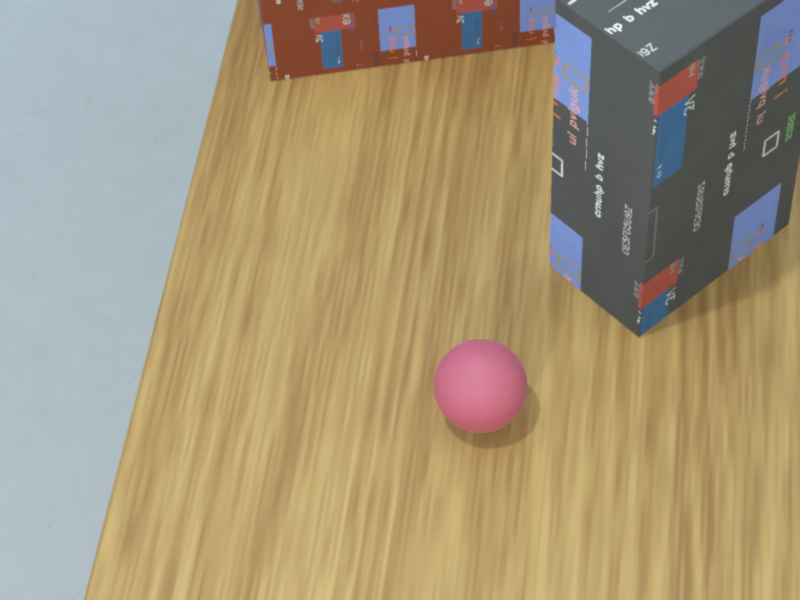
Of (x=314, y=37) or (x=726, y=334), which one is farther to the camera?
(x=314, y=37)

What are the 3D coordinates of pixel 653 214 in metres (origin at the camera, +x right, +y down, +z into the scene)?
(0.104, -0.035, 0.829)

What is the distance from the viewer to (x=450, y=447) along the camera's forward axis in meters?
0.856

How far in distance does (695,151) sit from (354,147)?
0.207 meters

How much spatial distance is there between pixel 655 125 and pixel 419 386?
0.548 feet

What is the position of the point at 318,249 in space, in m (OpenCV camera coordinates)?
(-0.038, -0.023, 0.930)

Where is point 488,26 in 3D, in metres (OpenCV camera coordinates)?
(0.044, -0.135, 0.995)

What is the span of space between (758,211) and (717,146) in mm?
75

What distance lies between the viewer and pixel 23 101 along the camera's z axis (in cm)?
195.4

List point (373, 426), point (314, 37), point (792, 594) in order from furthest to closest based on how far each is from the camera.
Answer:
1. point (314, 37)
2. point (373, 426)
3. point (792, 594)

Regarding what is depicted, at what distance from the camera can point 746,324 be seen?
2.927ft

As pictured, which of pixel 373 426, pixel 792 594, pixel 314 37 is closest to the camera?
pixel 792 594

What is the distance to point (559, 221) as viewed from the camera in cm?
88.8

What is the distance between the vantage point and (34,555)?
1622 mm

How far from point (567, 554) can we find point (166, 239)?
106.3 centimetres

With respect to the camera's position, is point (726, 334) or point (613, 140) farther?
point (726, 334)

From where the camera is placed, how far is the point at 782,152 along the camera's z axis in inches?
34.57

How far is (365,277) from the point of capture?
91.8cm

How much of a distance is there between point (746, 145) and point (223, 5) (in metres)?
1.246

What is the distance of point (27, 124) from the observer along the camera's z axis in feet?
6.345

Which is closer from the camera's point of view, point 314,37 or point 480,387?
point 480,387

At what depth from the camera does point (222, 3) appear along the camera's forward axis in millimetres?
2032

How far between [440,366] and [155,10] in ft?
4.116
